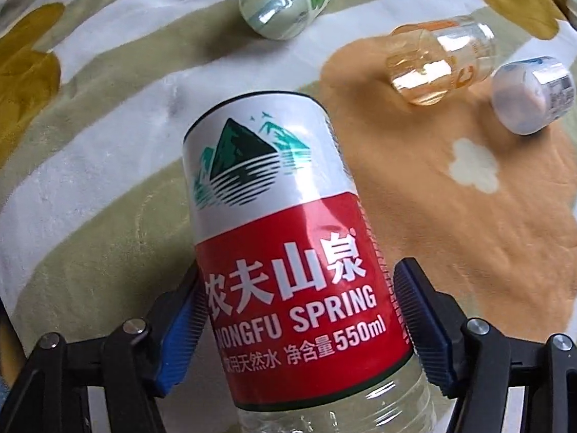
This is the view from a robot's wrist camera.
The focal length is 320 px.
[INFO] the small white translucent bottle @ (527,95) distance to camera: 20 cm.
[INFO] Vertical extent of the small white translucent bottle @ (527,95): 5 cm.
